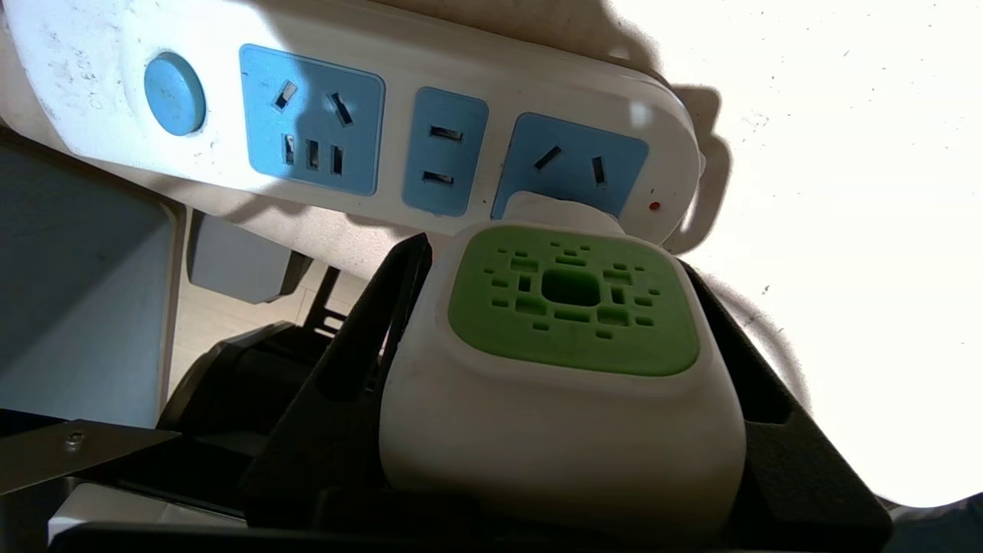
The blue button at 175,94 and the power strip at 369,146 are 2 inches apart.
